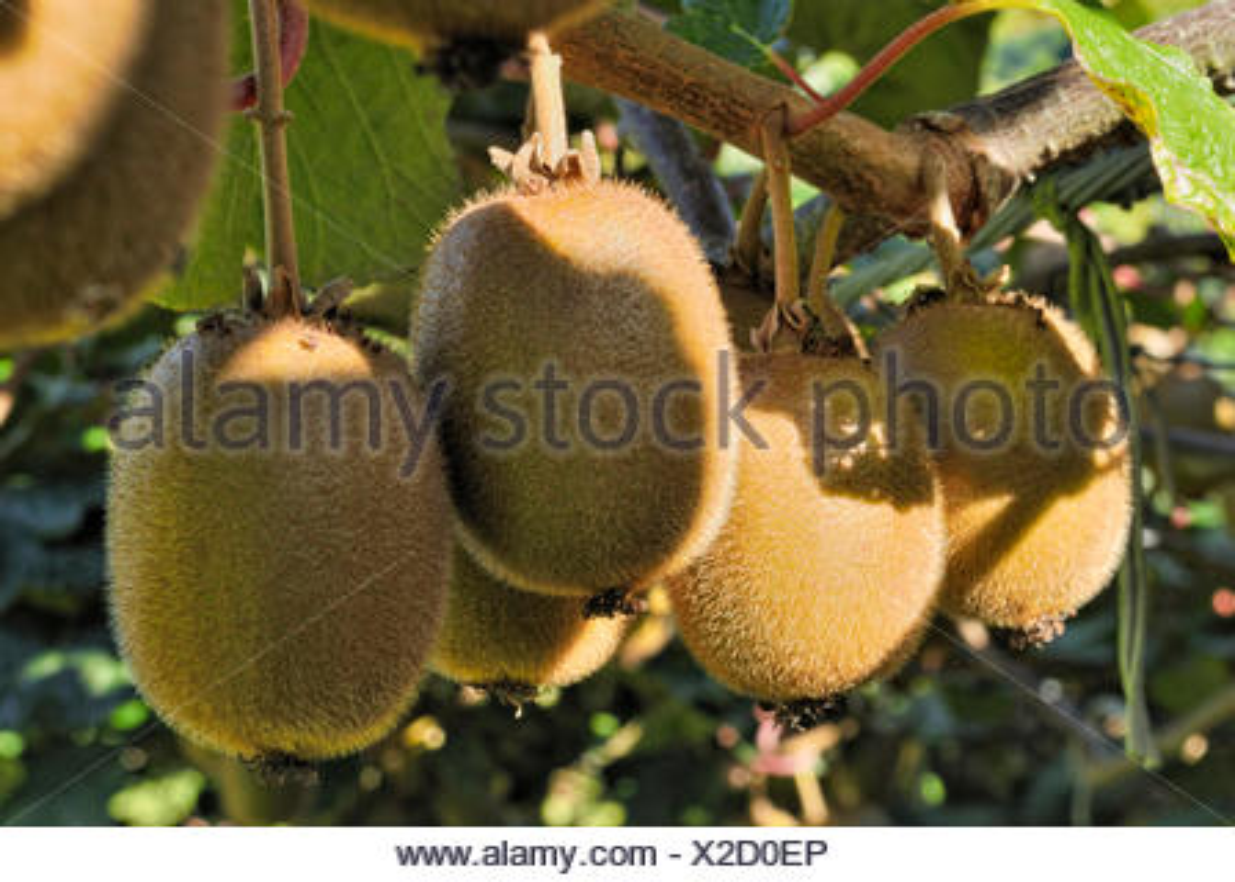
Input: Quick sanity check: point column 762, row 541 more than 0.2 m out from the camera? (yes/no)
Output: Yes
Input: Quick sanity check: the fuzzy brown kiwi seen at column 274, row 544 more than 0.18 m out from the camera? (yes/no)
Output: Yes
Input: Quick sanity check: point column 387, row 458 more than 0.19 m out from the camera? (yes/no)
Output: Yes
